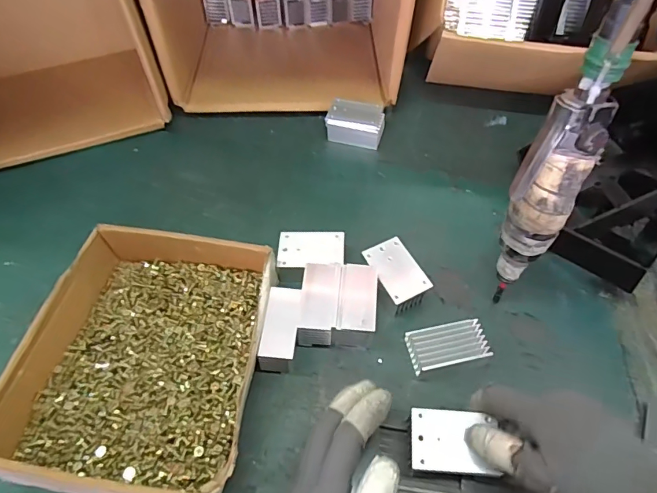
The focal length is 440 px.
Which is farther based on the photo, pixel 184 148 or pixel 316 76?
pixel 316 76

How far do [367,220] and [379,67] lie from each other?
0.860ft

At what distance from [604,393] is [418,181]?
0.289 metres

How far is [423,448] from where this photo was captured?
319 millimetres

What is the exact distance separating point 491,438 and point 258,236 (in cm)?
30.6

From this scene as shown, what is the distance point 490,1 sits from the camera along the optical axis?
59.2cm

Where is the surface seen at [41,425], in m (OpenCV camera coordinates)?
(-0.232, 0.145, 0.371)

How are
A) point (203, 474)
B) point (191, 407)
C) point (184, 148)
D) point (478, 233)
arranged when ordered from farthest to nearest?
point (184, 148) > point (478, 233) > point (191, 407) > point (203, 474)

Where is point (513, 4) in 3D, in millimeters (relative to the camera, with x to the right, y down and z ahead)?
(254, -331, 588)

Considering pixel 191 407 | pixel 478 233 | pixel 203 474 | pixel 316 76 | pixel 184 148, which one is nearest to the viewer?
pixel 203 474

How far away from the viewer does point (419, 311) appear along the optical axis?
1.409 ft

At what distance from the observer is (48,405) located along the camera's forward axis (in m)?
0.376

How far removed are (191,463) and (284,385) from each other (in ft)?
0.313

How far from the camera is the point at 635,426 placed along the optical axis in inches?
14.34

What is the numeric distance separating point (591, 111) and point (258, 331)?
0.295 meters

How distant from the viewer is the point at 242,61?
0.644 meters

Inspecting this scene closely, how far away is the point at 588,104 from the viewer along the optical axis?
0.895 feet

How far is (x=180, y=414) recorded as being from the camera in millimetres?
367

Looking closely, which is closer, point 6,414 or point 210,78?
point 6,414

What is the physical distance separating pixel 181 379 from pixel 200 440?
0.212 feet

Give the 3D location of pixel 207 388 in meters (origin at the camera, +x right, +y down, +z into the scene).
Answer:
(-0.101, 0.120, 0.378)

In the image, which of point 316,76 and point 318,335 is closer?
point 318,335

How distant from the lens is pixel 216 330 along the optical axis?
1.342 feet
